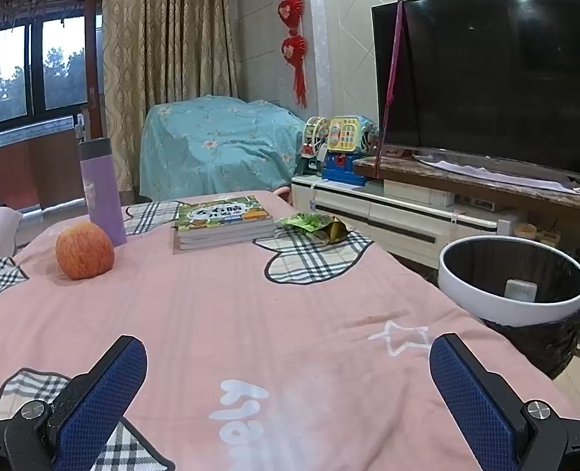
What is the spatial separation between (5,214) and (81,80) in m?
2.336

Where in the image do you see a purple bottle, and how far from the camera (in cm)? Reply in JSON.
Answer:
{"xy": [102, 191], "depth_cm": 53.1}

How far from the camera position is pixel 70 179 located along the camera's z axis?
10.575 ft

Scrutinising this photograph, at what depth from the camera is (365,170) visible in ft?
4.918

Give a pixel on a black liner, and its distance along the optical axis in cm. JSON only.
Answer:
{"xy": [515, 283], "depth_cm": 41.0}

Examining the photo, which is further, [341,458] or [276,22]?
[276,22]

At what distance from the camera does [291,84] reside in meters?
2.111

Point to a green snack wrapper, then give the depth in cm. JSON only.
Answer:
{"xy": [314, 224], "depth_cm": 54.7}

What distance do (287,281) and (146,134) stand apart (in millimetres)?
2183

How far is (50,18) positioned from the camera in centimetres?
246.2

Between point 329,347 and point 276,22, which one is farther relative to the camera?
point 276,22

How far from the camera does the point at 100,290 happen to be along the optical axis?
0.411 m

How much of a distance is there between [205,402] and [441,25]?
4.999 feet

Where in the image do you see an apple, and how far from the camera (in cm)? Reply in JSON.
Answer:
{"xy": [84, 250], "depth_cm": 43.9}

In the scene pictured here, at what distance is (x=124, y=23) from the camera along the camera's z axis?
195.9 cm

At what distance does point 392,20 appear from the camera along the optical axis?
1299 mm

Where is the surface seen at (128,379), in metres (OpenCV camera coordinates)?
(-0.049, 0.043, 0.091)

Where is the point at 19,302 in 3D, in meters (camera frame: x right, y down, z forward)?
(-0.374, 0.092, 0.367)

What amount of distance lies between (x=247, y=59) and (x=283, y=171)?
1.295 m

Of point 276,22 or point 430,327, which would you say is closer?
point 430,327

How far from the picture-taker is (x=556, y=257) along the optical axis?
1.217 feet
